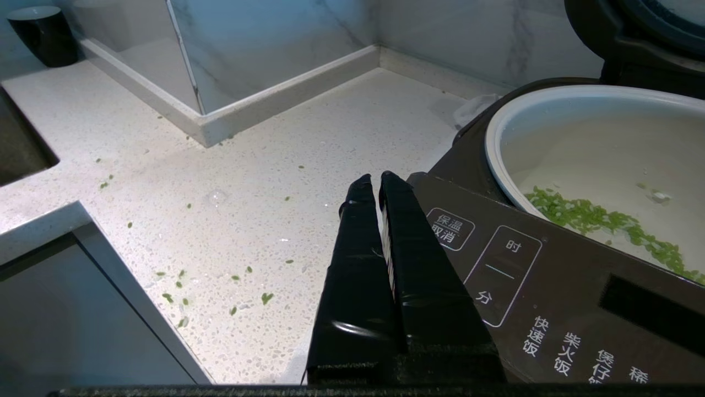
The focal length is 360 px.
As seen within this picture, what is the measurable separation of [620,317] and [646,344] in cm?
1.2

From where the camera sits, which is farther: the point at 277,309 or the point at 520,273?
the point at 277,309

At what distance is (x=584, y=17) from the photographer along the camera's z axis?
1.045 ft

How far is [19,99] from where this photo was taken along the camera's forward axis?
2.035 ft

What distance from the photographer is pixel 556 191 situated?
0.357m

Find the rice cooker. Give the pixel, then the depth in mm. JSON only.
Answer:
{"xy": [551, 287], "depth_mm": 150}

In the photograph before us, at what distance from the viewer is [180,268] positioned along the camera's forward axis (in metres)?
0.373

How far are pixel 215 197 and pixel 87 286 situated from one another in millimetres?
200

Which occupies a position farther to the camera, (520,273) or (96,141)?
(96,141)

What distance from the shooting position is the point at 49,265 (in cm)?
45.9

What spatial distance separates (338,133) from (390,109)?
4.50 inches

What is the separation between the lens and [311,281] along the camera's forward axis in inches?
14.35

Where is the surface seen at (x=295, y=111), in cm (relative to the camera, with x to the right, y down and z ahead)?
(-10.9, -15.6, 60.3)

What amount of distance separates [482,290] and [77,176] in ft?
1.812

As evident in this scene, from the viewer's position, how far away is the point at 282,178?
47.9 cm

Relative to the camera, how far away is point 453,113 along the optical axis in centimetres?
59.8

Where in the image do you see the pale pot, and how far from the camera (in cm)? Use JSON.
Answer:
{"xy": [595, 143], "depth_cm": 33.8}

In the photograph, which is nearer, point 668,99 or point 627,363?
point 627,363

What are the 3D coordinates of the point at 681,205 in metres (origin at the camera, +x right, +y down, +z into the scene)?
(0.294, 0.002, 0.322)
